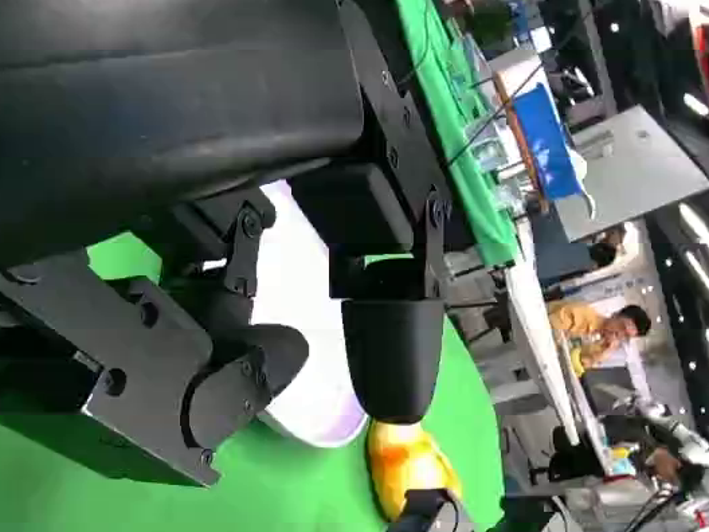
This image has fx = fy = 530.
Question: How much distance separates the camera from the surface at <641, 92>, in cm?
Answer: 553.1 cm

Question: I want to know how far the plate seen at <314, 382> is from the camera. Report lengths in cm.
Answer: 35.5 cm

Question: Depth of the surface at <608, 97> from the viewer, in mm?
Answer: 5567 mm

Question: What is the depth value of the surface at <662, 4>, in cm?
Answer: 513.8 cm

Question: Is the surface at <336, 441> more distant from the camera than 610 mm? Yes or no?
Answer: no

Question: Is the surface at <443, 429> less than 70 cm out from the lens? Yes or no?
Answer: yes

